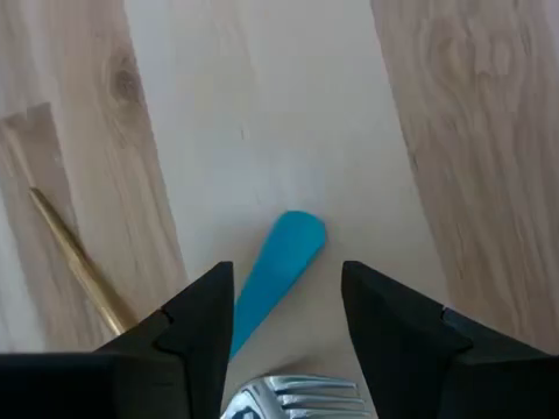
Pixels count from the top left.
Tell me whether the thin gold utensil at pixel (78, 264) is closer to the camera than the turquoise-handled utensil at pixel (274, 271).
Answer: nope
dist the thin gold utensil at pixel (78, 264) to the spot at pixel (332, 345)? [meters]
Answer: 0.10
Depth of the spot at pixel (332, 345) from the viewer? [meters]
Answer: 0.13
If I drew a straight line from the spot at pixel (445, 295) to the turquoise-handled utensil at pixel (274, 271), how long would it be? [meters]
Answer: 0.05
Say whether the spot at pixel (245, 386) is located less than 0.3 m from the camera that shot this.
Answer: yep
